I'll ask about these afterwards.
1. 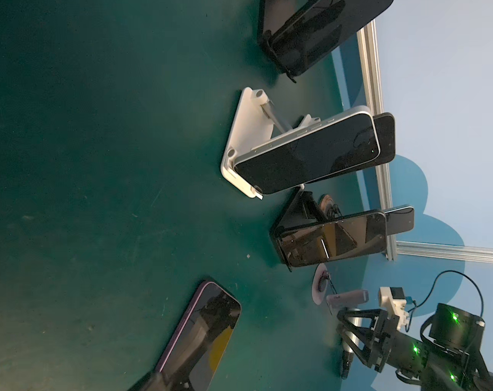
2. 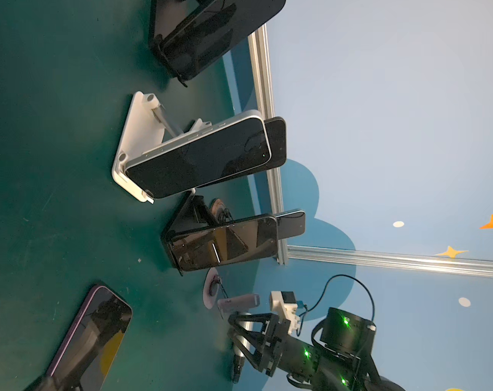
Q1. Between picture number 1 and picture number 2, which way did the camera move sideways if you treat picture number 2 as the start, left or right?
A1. Left.

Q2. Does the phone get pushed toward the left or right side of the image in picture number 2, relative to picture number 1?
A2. Left.

